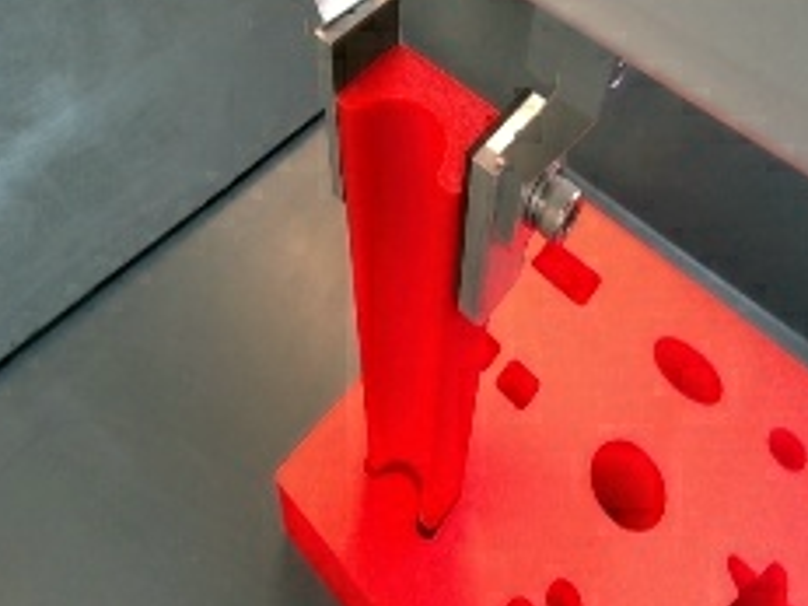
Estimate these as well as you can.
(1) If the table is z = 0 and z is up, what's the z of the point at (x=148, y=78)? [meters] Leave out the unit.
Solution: 0.05
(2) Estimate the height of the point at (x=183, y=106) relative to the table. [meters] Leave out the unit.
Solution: 0.03
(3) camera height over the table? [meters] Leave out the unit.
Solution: 0.27
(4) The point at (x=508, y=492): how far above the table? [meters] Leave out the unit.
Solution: 0.05
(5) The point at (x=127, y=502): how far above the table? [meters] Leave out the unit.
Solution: 0.00
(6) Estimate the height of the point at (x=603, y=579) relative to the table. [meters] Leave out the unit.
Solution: 0.05
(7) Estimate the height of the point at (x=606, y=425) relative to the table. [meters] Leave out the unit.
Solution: 0.05
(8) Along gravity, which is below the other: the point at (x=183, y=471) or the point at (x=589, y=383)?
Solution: point at (x=183, y=471)
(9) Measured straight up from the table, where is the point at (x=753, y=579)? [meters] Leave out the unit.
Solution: 0.05
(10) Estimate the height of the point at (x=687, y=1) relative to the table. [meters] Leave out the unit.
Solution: 0.24
